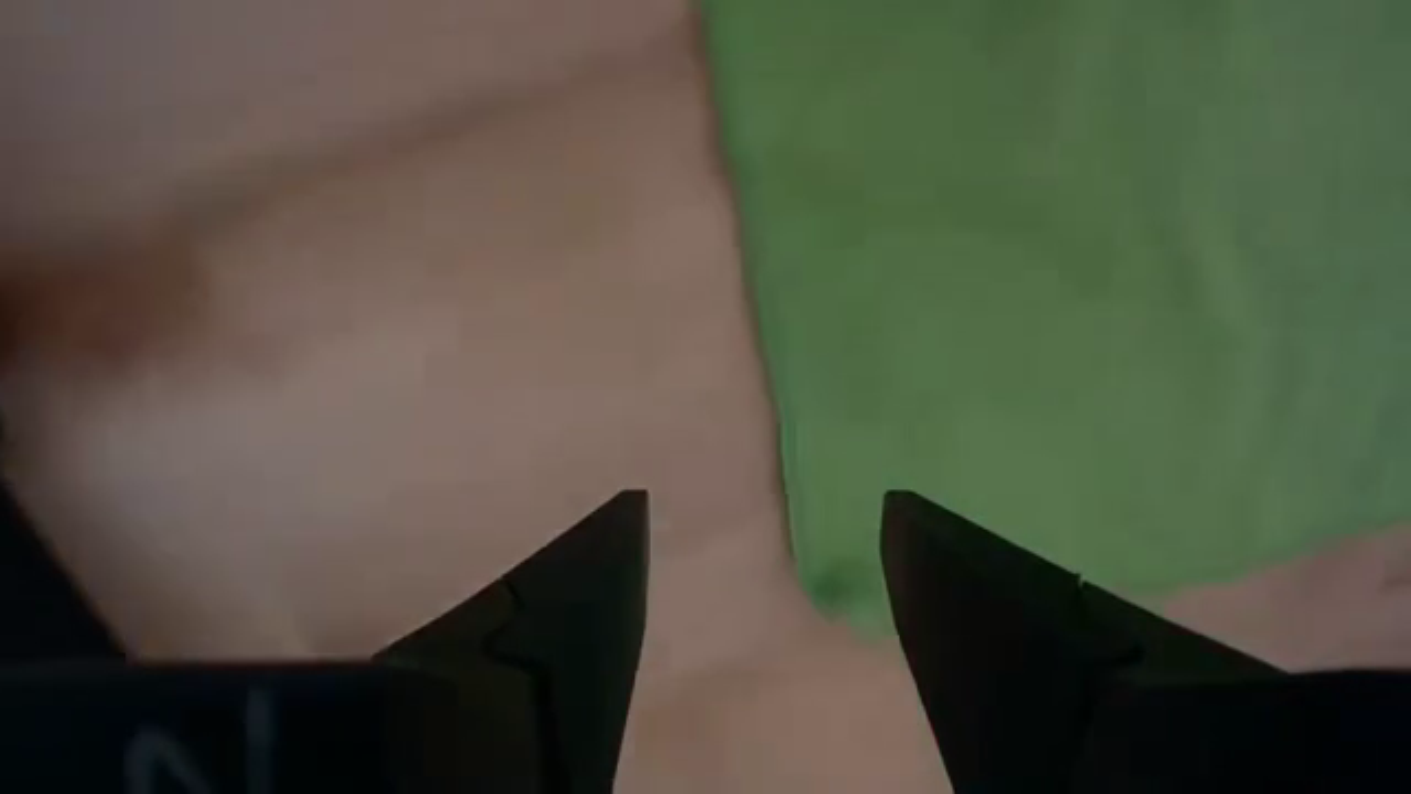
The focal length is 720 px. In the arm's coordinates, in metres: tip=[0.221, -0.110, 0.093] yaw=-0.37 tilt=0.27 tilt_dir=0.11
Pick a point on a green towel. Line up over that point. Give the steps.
Green towel: at (1074, 188)
Where the gripper would land: (663, 394)
Gap right in the picture ≈ 0.124 m
Gap up in the picture ≈ 0.058 m
Picture right, in the arm's axes = (cos(yaw), sin(yaw)) = (cos(-0.37), sin(-0.37)) = (0.932, -0.362)
Picture up, in the arm's axes = (-sin(yaw), cos(yaw)) = (0.362, 0.932)
Move = gap right × picture right + gap up × picture up = 0.124 × (0.932, -0.362) + 0.058 × (0.362, 0.932) = (0.137, 0.009) m
New position = tip + move = (0.221, -0.110) + (0.137, 0.009) = (0.358, -0.101) m
Length of the move = √(0.137² + 0.009²) = 0.137 m
Lined up before moving (within 0.02 m)? 0.137 ≥ 0.02, so no
